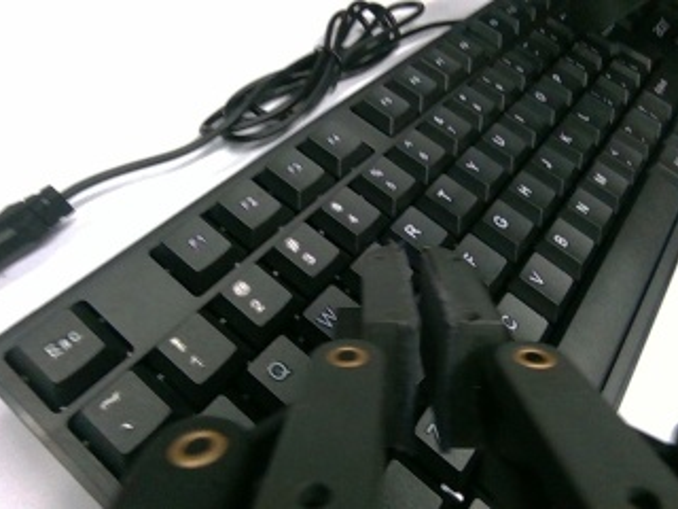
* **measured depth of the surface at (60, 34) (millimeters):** 199
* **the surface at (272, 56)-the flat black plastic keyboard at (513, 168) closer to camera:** flat black plastic keyboard at (513, 168)
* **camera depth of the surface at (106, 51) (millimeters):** 197
